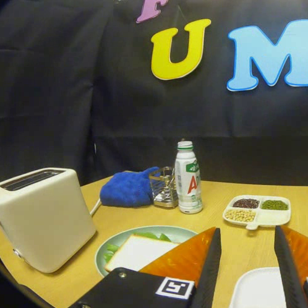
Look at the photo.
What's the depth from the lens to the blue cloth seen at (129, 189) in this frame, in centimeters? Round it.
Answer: The blue cloth seen at (129, 189) sits about 62 cm away.
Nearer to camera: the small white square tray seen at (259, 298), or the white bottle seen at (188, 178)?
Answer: That would be the small white square tray.
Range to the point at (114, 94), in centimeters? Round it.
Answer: That's 103 cm.
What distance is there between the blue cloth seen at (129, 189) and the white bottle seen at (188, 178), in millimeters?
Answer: My estimate is 211 mm.
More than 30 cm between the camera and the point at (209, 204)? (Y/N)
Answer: Y
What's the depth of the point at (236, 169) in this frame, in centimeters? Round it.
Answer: It's roughly 67 cm from the lens.
